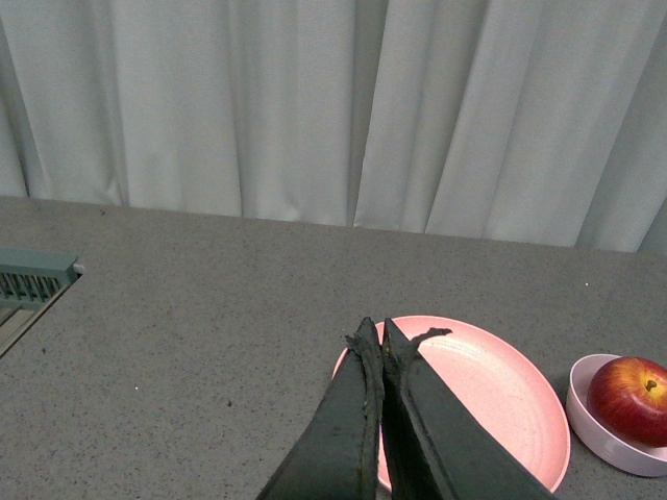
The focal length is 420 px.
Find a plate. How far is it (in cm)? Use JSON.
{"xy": [501, 388], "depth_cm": 44.3}
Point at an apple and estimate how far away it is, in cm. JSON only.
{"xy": [628, 388], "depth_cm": 37.9}
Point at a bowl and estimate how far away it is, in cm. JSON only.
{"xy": [638, 458], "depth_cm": 35.7}
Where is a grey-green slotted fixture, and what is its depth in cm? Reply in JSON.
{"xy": [35, 276], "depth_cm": 60.0}
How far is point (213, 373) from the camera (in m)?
0.448
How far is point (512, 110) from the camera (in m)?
0.601
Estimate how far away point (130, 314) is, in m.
0.520
